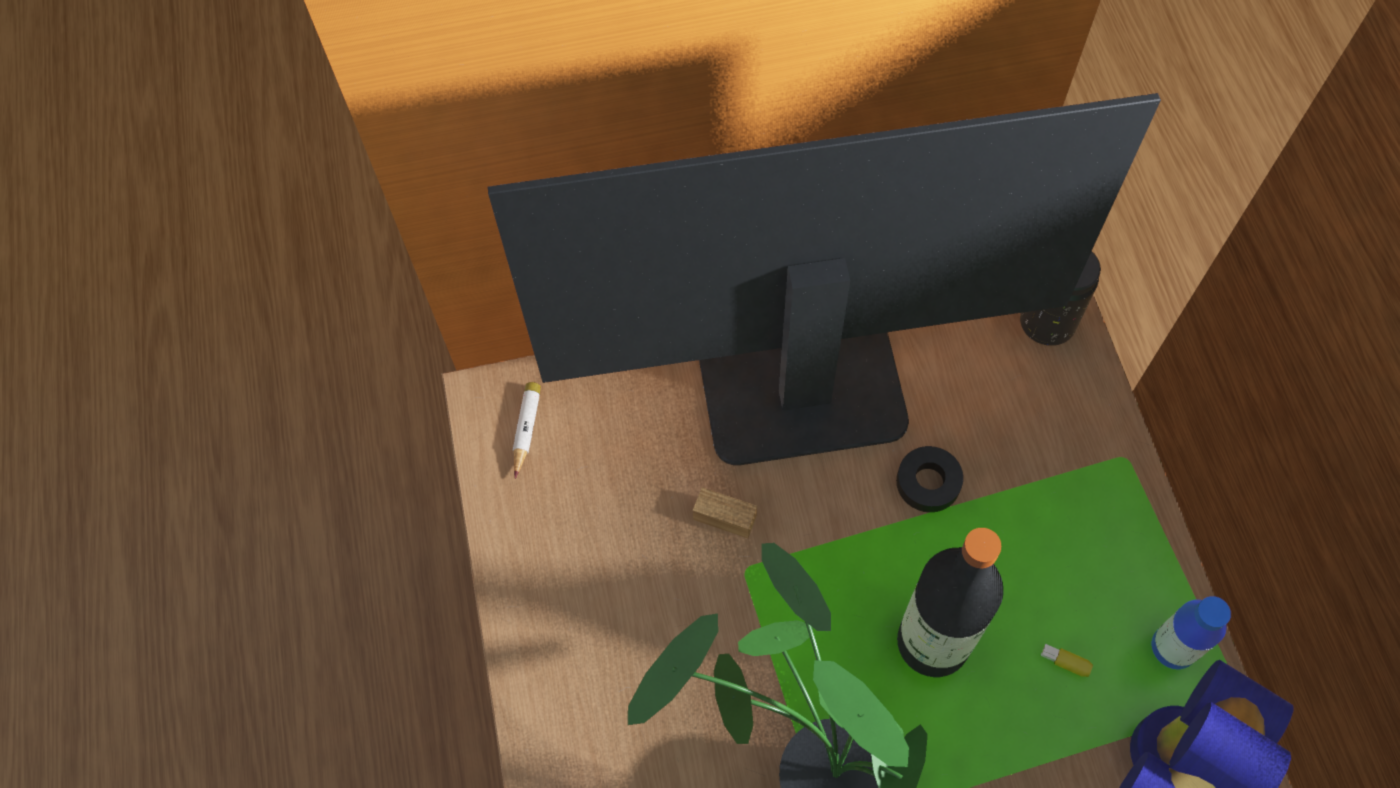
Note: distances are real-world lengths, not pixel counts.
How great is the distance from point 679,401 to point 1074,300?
447mm

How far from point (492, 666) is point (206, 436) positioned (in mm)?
1353

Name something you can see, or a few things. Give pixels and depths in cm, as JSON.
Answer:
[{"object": "plug", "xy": [1068, 660], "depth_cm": 136.2}]

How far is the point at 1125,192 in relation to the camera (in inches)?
106.68

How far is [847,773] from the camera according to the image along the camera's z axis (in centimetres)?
123.8

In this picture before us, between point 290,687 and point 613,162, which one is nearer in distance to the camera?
point 613,162

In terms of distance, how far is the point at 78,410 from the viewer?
100.19 inches

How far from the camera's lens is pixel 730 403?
1.499m

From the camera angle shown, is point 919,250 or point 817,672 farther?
point 919,250

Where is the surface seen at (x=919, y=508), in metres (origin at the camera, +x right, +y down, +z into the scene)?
(0.238, 0.124, 1.444)

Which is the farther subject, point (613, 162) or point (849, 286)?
point (613, 162)

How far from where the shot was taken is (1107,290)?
2.612 m

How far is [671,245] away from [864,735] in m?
0.462

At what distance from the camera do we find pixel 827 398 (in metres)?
1.484

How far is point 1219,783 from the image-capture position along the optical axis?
105.4 centimetres

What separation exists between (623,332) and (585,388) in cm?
20.6

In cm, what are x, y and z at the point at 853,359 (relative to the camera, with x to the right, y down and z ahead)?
(17.5, -3.9, 152.0)

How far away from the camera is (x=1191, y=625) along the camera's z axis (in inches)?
50.52
